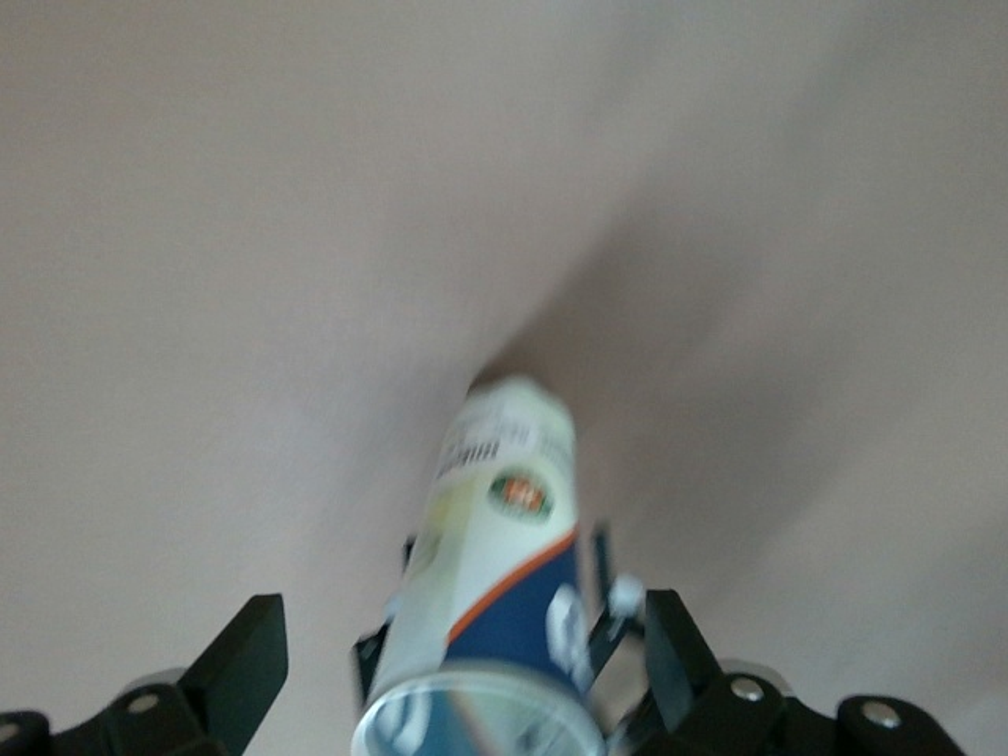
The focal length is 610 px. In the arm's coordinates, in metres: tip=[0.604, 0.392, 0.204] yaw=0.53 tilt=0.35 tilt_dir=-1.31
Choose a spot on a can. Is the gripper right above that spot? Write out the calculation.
Can: pixel (484, 668)
Spot straight below the gripper: (519, 327)
Error right in the image ≈ 0.002 m
Error up in the image ≈ -0.034 m
Image right, in the arm's axes = (cos(yaw), sin(yaw)) = (cos(0.53), sin(0.53)) = (0.863, 0.506)
Image up, in the arm's axes = (-sin(yaw), cos(yaw)) = (-0.506, 0.863)
Move = error right × image right + error up × image up = 0.002 × (0.863, 0.506) + (-0.034) × (-0.506, 0.863) = (0.019, -0.028) m
New position = tip + move = (0.604, 0.392) + (0.019, -0.028) = (0.623, 0.364) m
Distance to move = √(0.019² + (-0.028)²) = 0.034 m
Lined up (within 0.02 m)? 0.034 ≥ 0.02, so no
